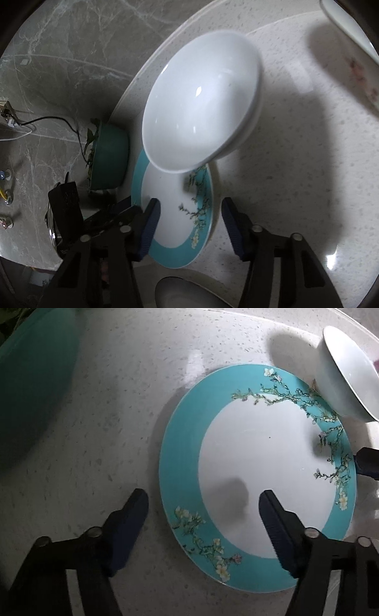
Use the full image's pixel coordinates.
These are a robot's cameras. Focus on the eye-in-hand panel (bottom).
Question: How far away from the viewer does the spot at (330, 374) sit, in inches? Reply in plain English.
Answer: The spot at (330, 374) lies at roughly 5.2in from the camera.

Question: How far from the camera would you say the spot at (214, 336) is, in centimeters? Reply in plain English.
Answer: Measured from the camera, the spot at (214, 336) is 15.5cm away.

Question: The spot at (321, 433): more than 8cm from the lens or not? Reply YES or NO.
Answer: YES.

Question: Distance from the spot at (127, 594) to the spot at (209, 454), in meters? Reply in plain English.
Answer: The estimated distance from the spot at (127, 594) to the spot at (209, 454) is 0.113m.

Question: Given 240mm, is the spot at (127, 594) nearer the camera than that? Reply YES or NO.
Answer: YES.

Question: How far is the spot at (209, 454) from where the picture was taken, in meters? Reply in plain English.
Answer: In camera coordinates, the spot at (209, 454) has a depth of 0.130m.

